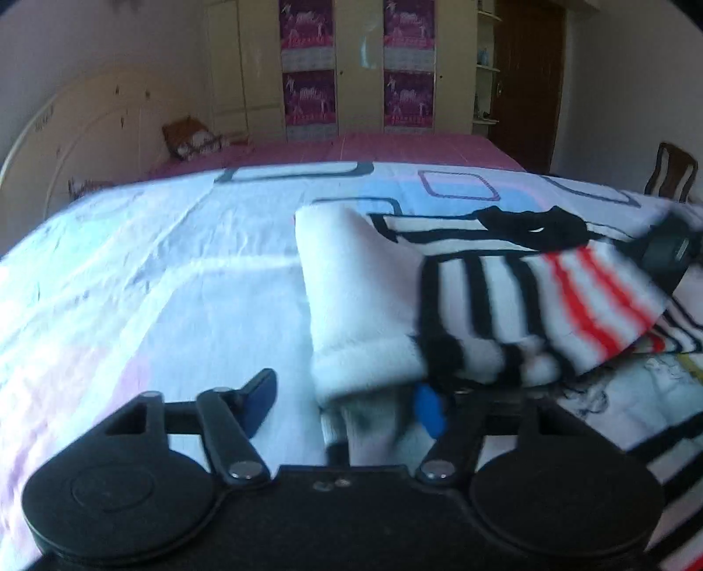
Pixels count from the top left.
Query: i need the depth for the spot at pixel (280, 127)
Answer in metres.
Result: 2.186m.
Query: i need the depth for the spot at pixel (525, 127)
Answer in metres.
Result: 2.530m.
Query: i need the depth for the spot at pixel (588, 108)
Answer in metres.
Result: 2.015m.
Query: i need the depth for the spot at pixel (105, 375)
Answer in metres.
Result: 0.168m.
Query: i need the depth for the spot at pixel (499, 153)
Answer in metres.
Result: 1.460m.
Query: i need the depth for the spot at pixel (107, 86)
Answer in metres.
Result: 0.877m.
